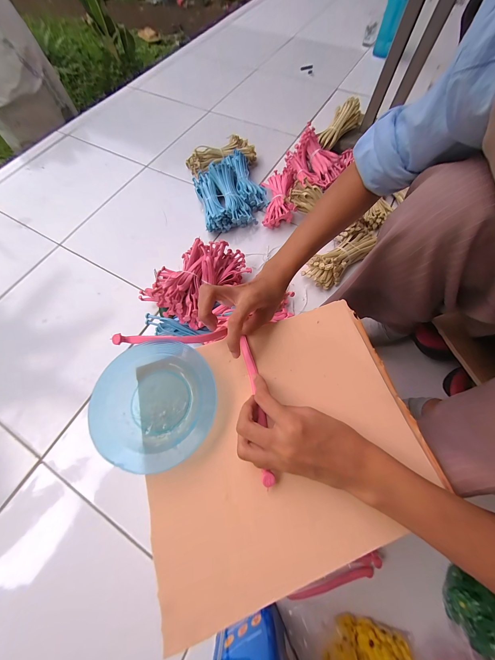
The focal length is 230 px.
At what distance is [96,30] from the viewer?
1241 millimetres

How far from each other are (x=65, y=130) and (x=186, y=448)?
1.196m

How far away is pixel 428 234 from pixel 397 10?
130.6 centimetres

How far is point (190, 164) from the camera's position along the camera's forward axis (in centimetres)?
72.2

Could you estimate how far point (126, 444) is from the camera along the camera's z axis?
9.74 inches

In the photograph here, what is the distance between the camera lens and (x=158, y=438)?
0.841 ft

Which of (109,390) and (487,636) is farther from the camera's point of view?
(487,636)

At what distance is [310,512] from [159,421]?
0.582ft

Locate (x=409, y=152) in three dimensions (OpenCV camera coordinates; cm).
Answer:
(17.0, -18.7, 23.4)

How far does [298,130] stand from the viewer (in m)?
1.415

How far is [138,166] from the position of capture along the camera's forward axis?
814mm

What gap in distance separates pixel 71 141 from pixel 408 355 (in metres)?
1.273

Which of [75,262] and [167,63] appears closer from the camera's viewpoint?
[75,262]

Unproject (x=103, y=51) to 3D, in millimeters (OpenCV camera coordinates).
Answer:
(-844, -1638, 1284)

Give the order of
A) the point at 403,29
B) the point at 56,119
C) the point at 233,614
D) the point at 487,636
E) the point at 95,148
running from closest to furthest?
the point at 233,614, the point at 487,636, the point at 403,29, the point at 95,148, the point at 56,119

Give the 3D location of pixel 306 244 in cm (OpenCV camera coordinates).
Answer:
(8.0, -11.6, 30.7)

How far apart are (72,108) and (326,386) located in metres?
1.659

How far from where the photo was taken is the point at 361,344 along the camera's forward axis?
288mm

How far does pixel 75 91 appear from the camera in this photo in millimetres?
1251

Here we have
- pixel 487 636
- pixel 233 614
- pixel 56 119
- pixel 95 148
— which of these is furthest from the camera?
pixel 56 119

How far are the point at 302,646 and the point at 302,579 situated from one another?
26.5 centimetres

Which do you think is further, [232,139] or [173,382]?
[232,139]

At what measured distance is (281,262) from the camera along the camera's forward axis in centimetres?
31.1
